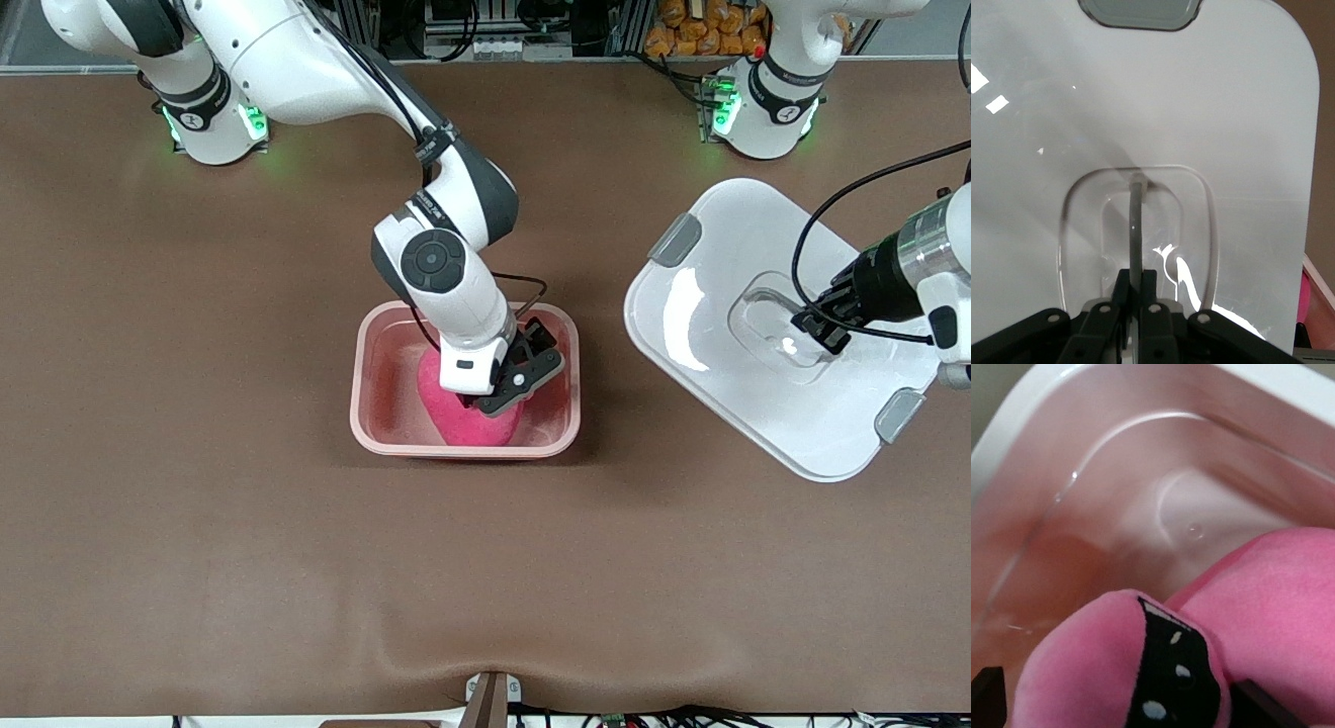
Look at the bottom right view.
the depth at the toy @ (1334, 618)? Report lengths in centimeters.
around 14.9 cm
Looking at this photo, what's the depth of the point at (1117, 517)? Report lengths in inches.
around 9.7 in
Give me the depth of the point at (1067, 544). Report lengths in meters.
around 0.208 m
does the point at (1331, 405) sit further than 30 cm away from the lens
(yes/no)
no
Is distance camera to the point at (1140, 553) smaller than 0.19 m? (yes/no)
no
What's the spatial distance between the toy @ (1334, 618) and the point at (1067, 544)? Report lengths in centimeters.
around 12.9 cm
